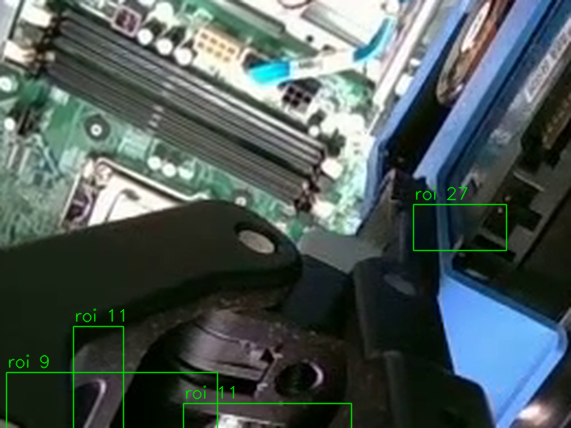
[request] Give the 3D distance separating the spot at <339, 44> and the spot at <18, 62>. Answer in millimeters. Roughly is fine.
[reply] 142mm
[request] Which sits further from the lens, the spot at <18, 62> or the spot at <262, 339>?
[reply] the spot at <18, 62>
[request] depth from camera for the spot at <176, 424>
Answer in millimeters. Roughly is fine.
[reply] 111mm
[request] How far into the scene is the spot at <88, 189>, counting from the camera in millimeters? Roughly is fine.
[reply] 454mm
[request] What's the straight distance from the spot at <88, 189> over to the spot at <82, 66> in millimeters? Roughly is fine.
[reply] 62mm
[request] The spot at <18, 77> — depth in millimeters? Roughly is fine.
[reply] 438mm
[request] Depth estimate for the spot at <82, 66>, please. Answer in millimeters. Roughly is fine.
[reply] 425mm
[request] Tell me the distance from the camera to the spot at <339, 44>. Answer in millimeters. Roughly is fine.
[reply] 417mm
